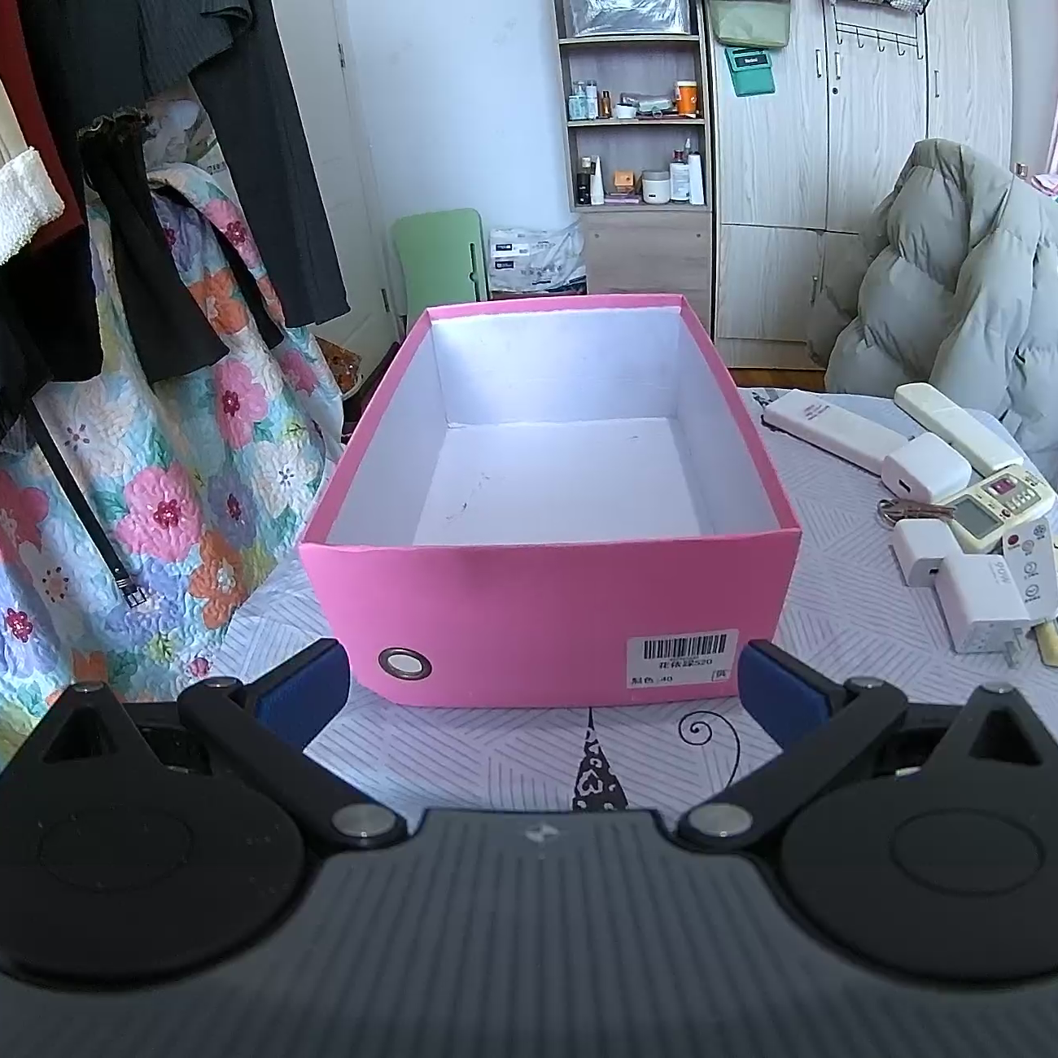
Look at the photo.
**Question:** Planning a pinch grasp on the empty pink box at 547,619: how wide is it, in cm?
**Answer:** 20.5 centimetres

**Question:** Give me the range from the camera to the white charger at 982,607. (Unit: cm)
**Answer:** 27.0 centimetres

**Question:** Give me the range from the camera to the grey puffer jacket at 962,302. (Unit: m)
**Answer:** 0.726 metres

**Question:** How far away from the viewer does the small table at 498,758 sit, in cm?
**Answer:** 26.9 centimetres

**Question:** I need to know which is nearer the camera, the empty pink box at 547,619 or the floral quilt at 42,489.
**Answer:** The empty pink box

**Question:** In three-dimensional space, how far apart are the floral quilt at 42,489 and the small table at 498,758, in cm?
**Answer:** 75.6 centimetres

